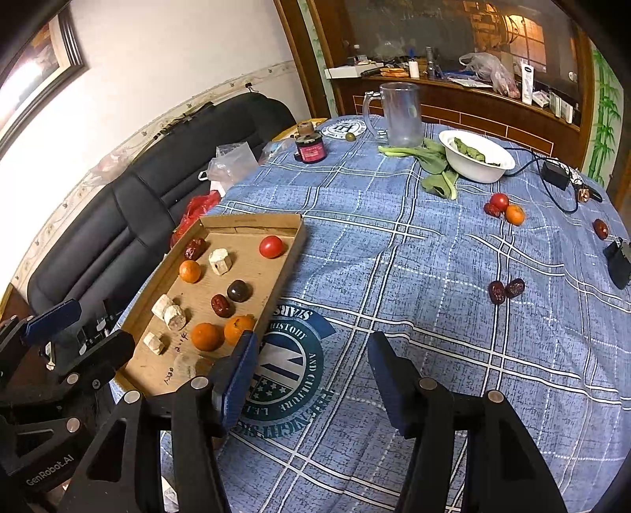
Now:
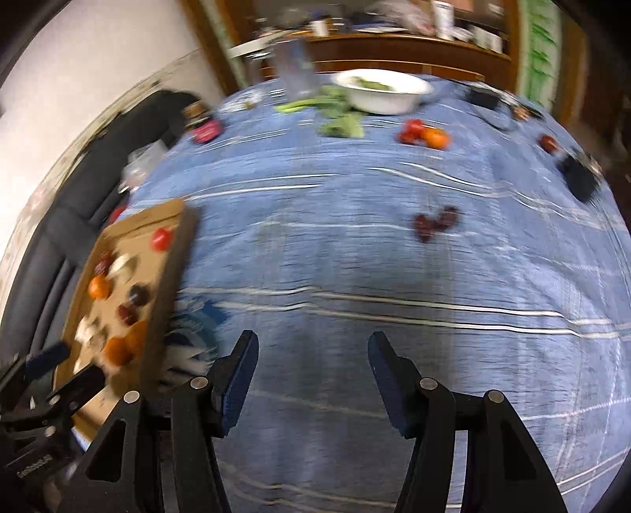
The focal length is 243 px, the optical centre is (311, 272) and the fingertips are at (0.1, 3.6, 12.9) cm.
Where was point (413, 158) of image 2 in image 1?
[494, 229]
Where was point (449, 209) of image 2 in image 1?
[517, 281]
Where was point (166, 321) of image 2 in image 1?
[268, 321]
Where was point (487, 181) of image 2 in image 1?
[547, 260]
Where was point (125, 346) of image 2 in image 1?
[220, 334]
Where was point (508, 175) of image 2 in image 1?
[563, 257]
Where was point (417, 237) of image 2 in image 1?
[491, 299]
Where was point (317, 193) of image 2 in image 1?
[420, 245]
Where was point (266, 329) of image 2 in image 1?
[365, 348]
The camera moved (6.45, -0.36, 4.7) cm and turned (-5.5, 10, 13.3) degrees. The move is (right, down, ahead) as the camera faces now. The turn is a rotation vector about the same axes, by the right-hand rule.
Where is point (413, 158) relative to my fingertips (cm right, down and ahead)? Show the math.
In image 1: (494, 229)
Lens distortion: too large to triangulate
Depth by eye ≈ 24.4 cm
Right of the camera ≈ 11.9 cm
Down from the camera ≈ -13.3 cm
From the fingertips = (right, down, depth) − fingertips = (11.9, -13.3, 24.4) − (0.1, 3.6, 12.9) = (11.8, -16.9, 11.5) cm
Between the fingers? no
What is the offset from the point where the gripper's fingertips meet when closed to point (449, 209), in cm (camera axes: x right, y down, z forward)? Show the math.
In image 1: (517, 281)
Lens distortion: too large to triangulate
Depth by eye ≈ 18.9 cm
Right of the camera ≈ 12.5 cm
Down from the camera ≈ -5.7 cm
From the fingertips = (right, down, depth) − fingertips = (12.5, -5.7, 18.9) − (0.1, 3.6, 12.9) = (12.4, -9.3, 6.0) cm
Between the fingers? no
